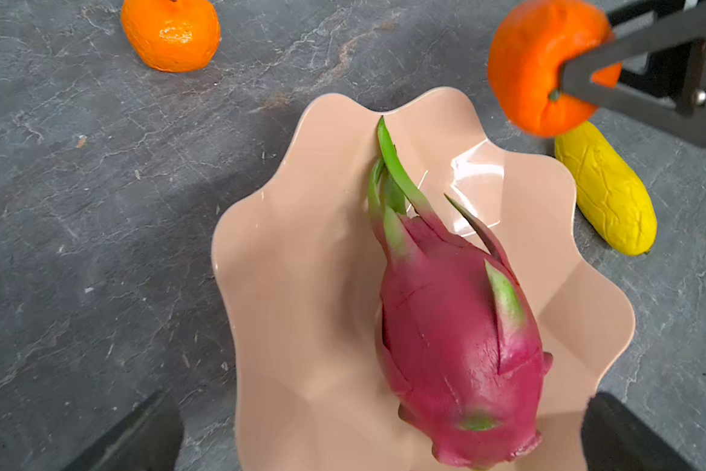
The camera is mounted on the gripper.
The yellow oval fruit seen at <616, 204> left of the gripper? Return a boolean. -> False
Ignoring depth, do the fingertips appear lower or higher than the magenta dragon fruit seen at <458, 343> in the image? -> Lower.
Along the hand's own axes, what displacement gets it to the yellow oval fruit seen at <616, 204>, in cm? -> 20.3 centimeters right, then 7.5 centimeters down, then 23.3 centimeters forward.
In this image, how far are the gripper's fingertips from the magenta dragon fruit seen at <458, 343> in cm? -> 10.2 centimeters.
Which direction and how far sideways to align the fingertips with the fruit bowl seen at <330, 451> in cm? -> 2.2 centimeters left.
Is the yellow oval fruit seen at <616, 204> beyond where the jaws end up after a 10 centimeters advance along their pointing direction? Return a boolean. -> True
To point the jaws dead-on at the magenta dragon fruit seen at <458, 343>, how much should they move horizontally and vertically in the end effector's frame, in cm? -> 4.0 centimeters right, then 5.6 centimeters down.
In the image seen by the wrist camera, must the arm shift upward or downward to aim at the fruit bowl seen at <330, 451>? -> Down.
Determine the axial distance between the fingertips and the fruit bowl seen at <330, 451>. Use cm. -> 6.4 centimeters.
